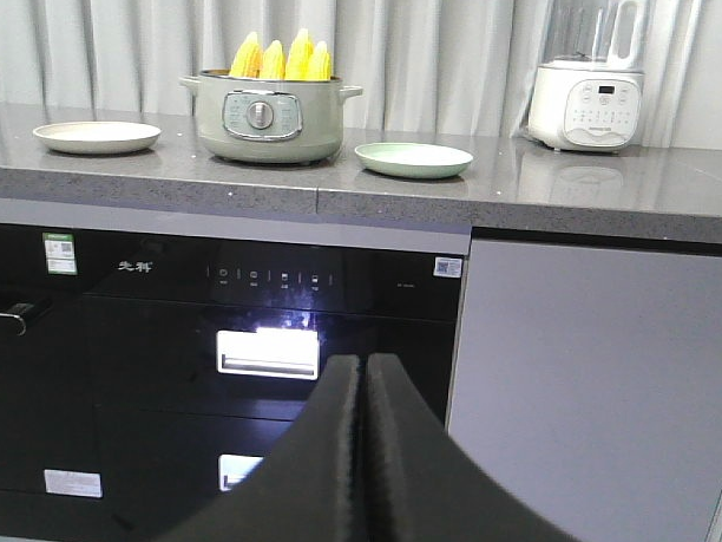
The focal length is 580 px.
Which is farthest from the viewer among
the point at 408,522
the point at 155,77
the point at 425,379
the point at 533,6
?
the point at 155,77

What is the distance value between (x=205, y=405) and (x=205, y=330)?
0.142m

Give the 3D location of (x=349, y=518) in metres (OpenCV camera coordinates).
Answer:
(-0.001, 0.028, 0.067)

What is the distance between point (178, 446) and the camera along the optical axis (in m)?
1.028

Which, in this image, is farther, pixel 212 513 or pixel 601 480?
pixel 601 480

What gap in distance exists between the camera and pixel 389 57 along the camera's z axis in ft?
4.512

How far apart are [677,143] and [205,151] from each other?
1087 millimetres

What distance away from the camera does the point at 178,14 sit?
1.364 metres

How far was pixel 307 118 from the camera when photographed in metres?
0.907

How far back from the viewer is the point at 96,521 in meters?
1.103

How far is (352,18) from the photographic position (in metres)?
1.352

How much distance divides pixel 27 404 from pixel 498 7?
1.229 m

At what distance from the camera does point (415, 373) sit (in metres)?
0.944

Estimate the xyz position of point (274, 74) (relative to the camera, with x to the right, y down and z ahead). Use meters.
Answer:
(-0.154, -0.348, 1.029)

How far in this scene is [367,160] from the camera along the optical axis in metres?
0.922

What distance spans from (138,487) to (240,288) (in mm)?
444

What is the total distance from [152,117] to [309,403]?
1.433m

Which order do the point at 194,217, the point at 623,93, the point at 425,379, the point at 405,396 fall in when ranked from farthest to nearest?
1. the point at 623,93
2. the point at 425,379
3. the point at 194,217
4. the point at 405,396

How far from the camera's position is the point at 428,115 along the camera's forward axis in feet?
4.585

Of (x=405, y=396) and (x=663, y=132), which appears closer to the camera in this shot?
(x=405, y=396)

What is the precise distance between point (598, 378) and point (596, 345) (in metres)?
0.059

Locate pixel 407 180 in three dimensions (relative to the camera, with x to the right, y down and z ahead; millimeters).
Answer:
(72, -141, 902)

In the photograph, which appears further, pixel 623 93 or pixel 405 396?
pixel 623 93
